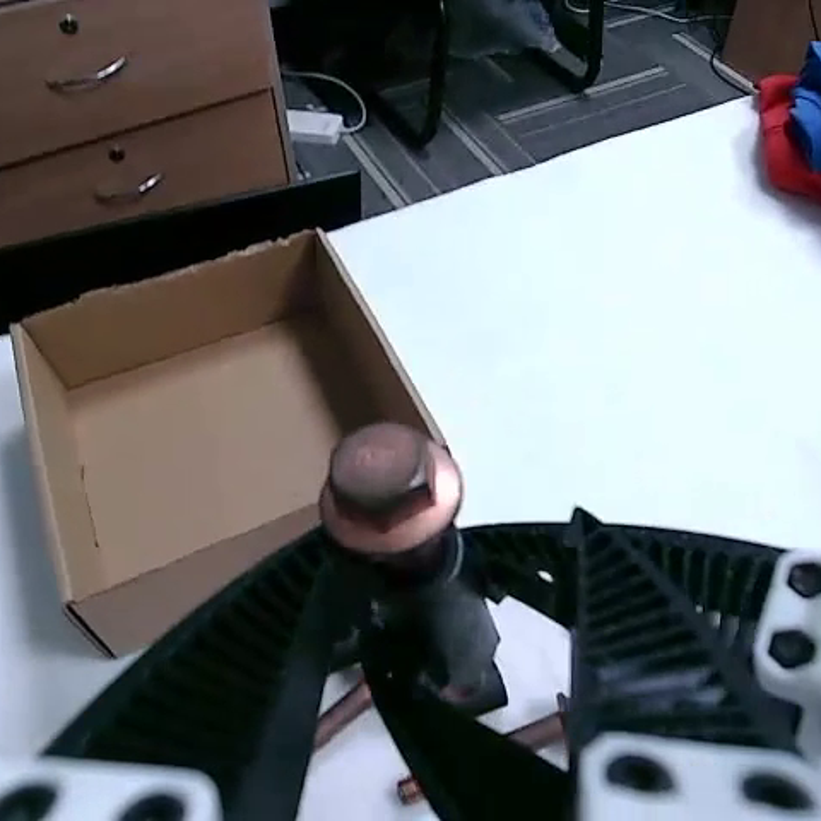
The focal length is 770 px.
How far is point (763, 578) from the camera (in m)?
0.116
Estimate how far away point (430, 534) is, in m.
0.113
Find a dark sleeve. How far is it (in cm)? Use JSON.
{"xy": [442, 630], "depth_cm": 13.6}
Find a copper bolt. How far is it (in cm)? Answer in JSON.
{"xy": [390, 478], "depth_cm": 11.1}
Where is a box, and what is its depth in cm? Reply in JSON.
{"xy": [189, 430], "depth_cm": 38.4}
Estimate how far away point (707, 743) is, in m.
0.074
